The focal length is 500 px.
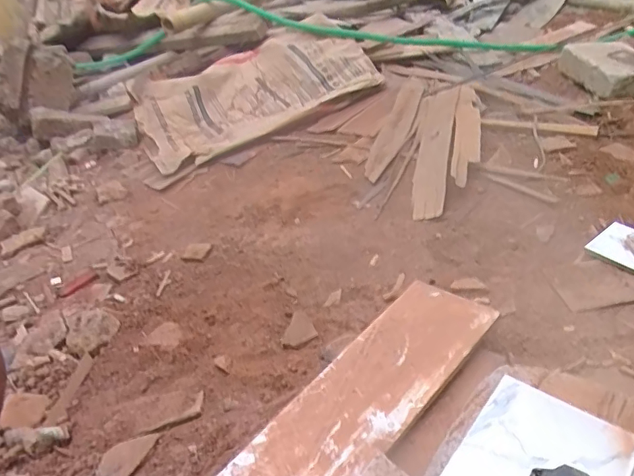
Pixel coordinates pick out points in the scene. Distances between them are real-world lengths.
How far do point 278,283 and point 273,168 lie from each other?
0.38 m

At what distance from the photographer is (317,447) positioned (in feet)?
1.87

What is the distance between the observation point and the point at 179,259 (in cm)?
96.7

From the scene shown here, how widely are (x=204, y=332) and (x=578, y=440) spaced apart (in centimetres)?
54.3

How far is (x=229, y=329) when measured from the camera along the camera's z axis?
2.559 ft

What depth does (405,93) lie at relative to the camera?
1.35 meters

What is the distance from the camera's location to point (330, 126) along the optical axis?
4.096ft

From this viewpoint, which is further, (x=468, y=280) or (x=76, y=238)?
(x=76, y=238)

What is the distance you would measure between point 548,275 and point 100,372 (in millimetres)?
698

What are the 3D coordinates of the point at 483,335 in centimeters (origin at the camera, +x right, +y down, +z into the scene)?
(22.3, 13.0, 64.7)

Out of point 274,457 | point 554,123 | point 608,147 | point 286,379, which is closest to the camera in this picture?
point 274,457

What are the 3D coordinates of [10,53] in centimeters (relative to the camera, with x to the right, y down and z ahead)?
(-82.1, -49.5, 140.7)

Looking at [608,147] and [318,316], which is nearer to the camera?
[318,316]

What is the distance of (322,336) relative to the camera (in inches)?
29.00

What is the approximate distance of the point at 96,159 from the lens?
1.41m

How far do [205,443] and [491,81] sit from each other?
1128 mm

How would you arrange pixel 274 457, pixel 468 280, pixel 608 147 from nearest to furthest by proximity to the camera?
pixel 274 457 < pixel 468 280 < pixel 608 147

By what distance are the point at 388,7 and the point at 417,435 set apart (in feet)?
5.10

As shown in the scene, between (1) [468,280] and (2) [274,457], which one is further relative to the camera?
(1) [468,280]

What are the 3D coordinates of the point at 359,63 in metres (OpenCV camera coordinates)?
(0.121, -0.495, 1.412)

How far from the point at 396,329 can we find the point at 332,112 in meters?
0.77

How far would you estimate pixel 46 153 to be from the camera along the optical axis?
4.584 feet

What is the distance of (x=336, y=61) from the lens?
1393mm
